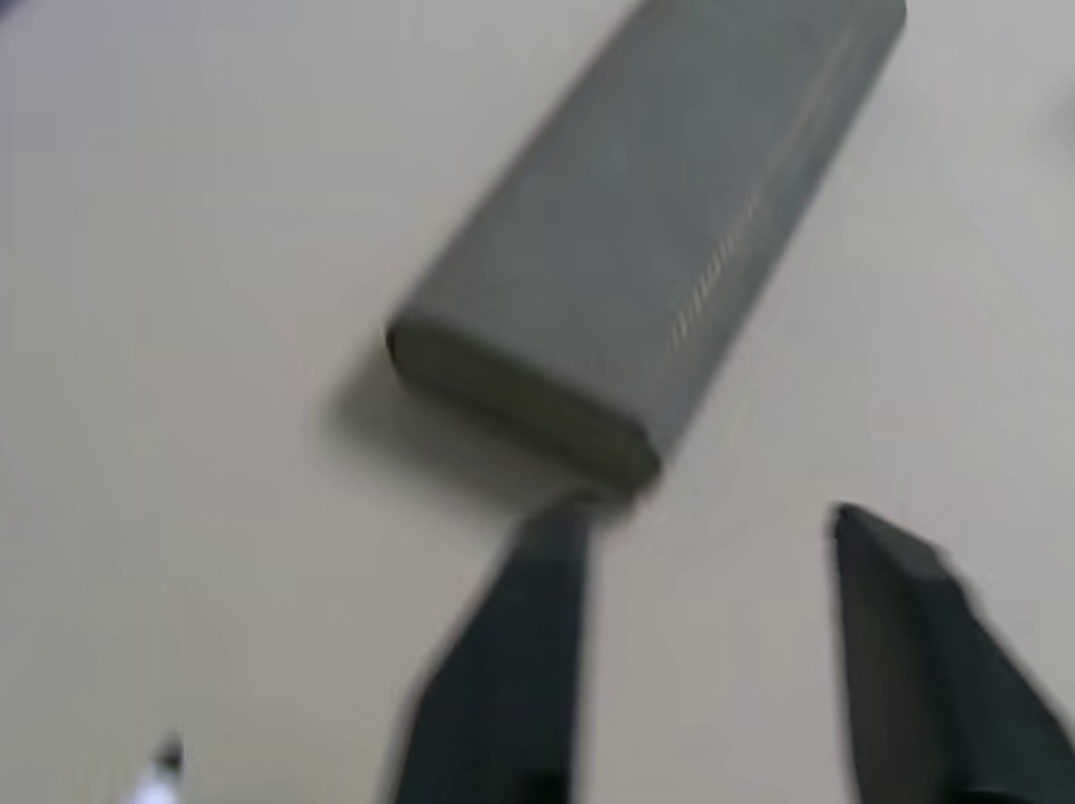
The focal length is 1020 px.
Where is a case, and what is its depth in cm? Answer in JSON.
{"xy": [652, 187], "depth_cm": 20.6}
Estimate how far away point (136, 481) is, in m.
0.193
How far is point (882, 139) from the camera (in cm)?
26.2
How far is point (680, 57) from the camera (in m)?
0.226
